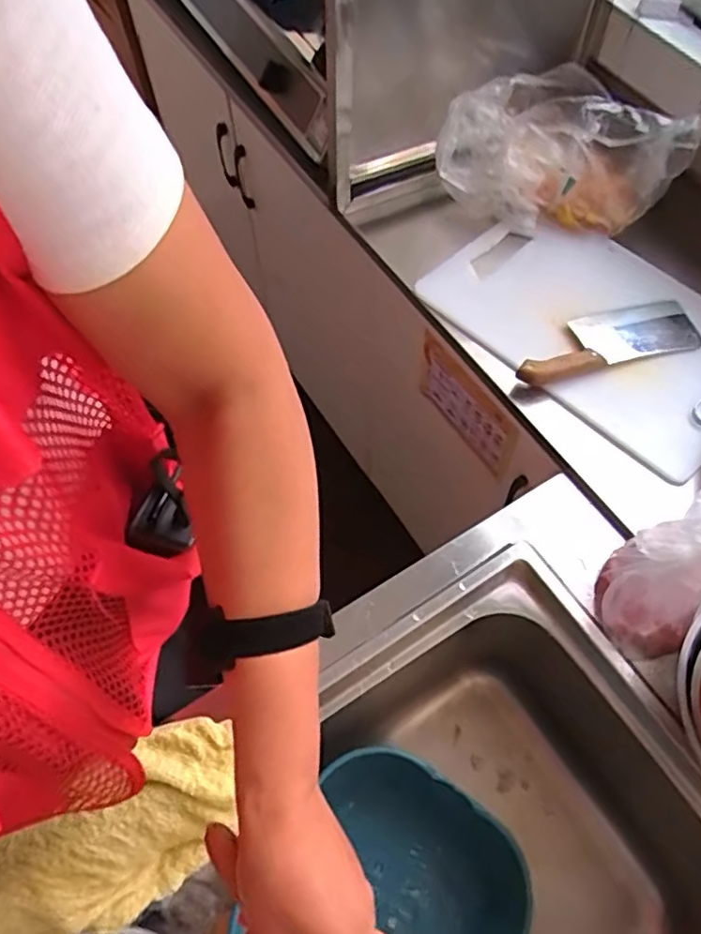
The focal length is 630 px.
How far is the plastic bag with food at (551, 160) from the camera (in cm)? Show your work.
Opposite edges: (436, 148), (698, 148)
Physical size ≈ 36.5 cm
Size in pixels = 698 - 436 = 262 px
Distance = focal length × physical size / size in pixels = 630 × 36.5 / 262 = 87.8 cm
